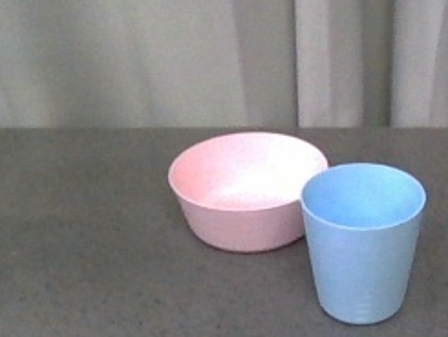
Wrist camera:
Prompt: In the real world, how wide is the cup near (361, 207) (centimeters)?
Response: Approximately 6.5 centimeters.

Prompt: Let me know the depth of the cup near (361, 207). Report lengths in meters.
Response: Its depth is about 0.485 meters.

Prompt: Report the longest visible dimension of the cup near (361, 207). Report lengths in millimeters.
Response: Best guess, 103 millimeters.

